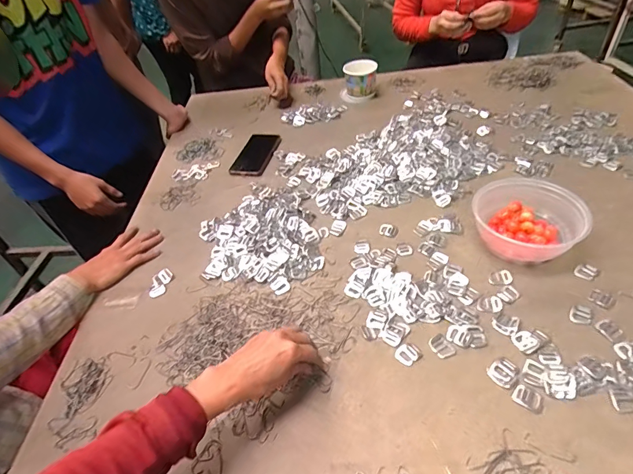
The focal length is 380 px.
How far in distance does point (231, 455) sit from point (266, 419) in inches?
2.15

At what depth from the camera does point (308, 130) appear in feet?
3.502

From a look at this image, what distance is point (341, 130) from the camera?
1049 mm

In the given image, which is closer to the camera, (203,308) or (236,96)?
(203,308)

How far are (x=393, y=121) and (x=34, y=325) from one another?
823 mm

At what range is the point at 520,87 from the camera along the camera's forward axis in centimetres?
108.1

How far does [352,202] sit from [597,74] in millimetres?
864

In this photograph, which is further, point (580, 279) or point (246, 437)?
point (580, 279)

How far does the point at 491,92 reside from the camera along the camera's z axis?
3.529ft

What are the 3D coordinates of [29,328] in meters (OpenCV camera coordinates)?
(-0.393, 0.125, 0.525)

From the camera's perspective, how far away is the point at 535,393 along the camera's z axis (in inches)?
18.34

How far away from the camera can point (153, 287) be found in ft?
2.139

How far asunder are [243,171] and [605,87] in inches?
38.35

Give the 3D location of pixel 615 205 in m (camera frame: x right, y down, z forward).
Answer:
(0.541, -0.057, 0.693)

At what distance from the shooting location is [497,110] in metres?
1.001

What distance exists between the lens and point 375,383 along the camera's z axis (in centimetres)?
49.8

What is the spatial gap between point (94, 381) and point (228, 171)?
0.527m

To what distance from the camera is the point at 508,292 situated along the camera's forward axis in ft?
1.900

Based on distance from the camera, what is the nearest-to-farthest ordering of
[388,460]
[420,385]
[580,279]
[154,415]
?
1. [154,415]
2. [388,460]
3. [420,385]
4. [580,279]

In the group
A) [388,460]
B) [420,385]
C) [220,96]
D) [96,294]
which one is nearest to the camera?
[388,460]

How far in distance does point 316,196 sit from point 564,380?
1.706 ft

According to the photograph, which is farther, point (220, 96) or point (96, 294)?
point (220, 96)

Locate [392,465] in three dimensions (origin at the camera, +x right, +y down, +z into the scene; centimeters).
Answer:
(8.4, 25.5, 42.8)
